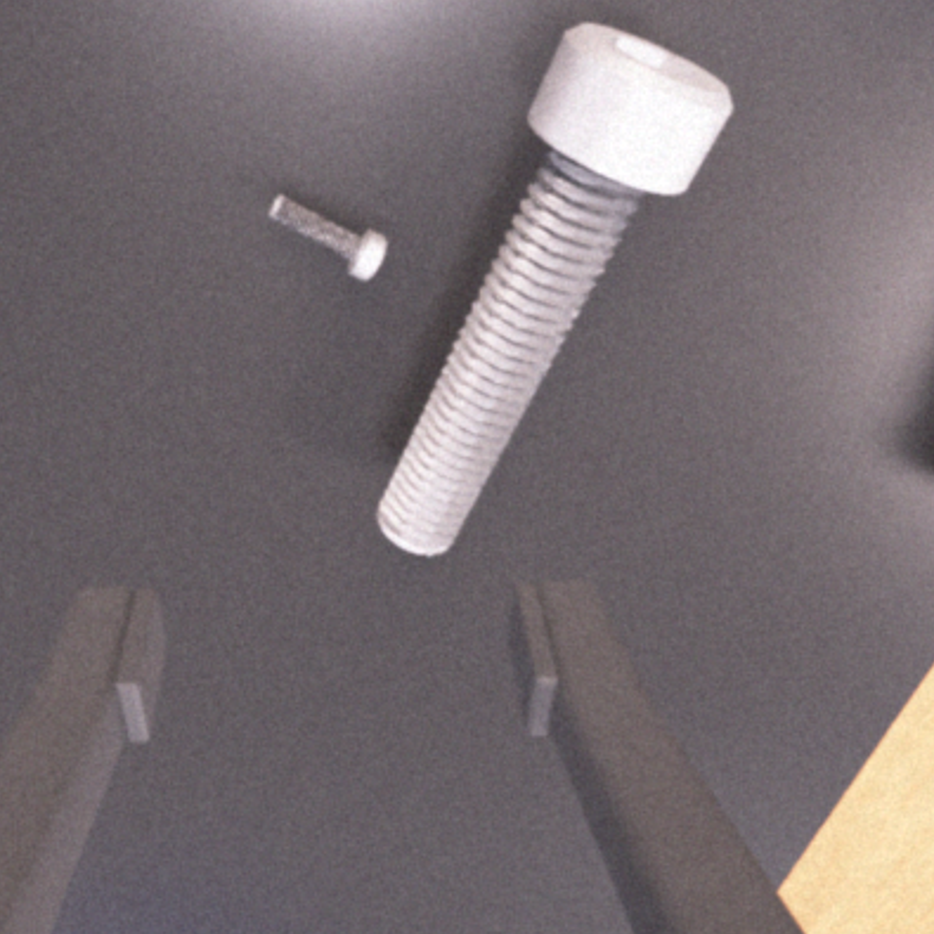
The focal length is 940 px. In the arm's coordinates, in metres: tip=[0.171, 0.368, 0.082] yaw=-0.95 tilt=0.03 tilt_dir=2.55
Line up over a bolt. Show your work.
Bolt: pixel (334, 237)
Spot straight below the gripper: (346, 218)
Error right in the image ~ -0.002 m
Error up in the image ~ -0.001 m
Image right, in the arm's axes = (cos(yaw), sin(yaw)) = (cos(-0.95), sin(-0.95)) = (0.582, -0.813)
Image up, in the arm's axes = (-sin(yaw), cos(yaw)) = (0.813, 0.582)
Move = error right * image right + error up * image up = -0.002 * (0.582, -0.813) + (-0.001) * (0.813, 0.582) = (-0.002, 0.001) m
New position = tip + move = (0.171, 0.368) + (-0.002, 0.001) = (0.169, 0.369) m
Length of the move = sqrt((-0.002)**2 + 0.001**2) = 0.002 m
Already lined up (within 0.02 m)? 0.002 < 0.02, so yes
